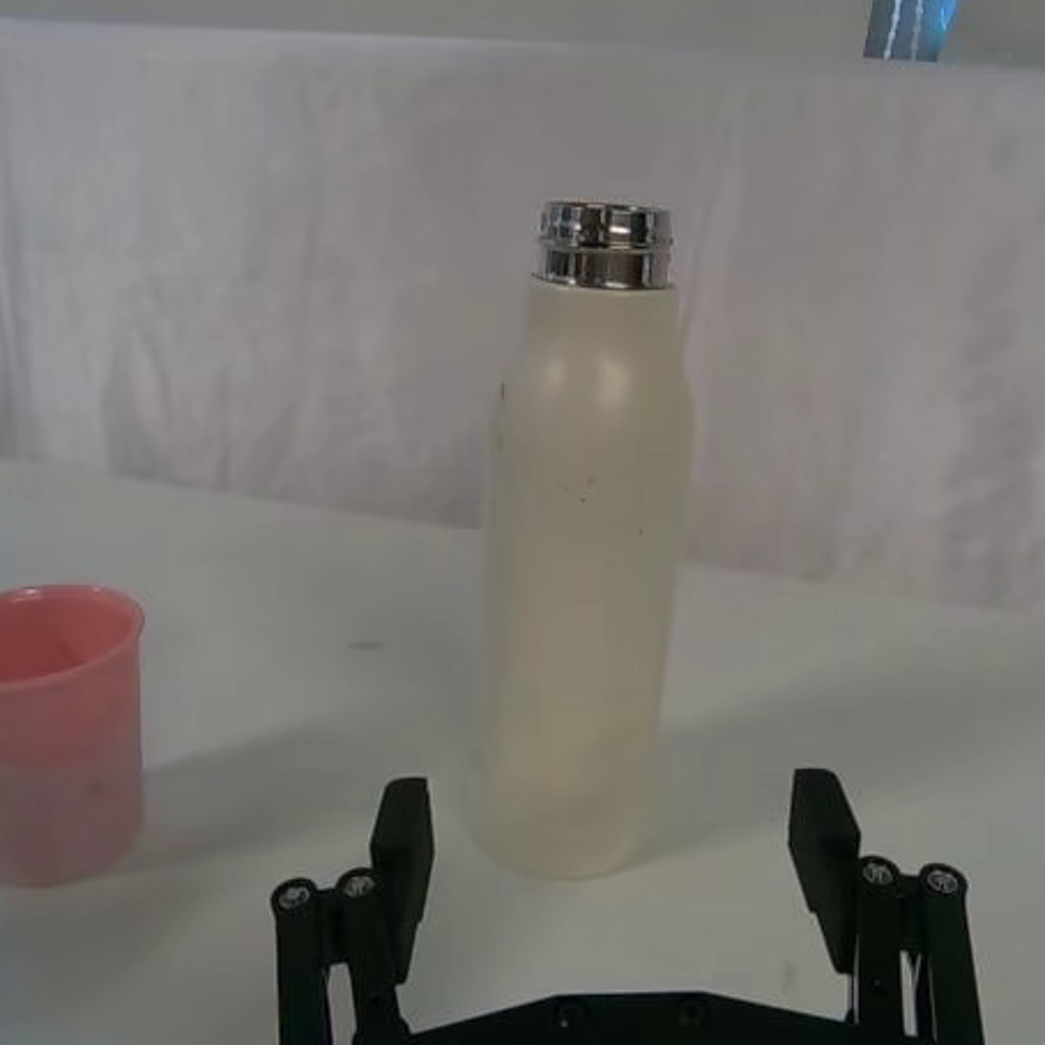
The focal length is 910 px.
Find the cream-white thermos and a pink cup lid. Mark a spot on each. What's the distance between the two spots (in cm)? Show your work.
Cream-white thermos: at (590, 588), depth ~ 27.9 cm
Pink cup lid: at (31, 730), depth ~ 27.3 cm
Offset across the image ~ 17.5 cm
Depth offset = 27.9 - 27.3 = 0.6 cm
Distance = sqrt(offset across the image**2 + depth offset**2) = sqrt(17.5**2 + 0.6**2) = 17.5 cm
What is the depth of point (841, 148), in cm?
54.1
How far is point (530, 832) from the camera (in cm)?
31.7
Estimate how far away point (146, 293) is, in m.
0.68
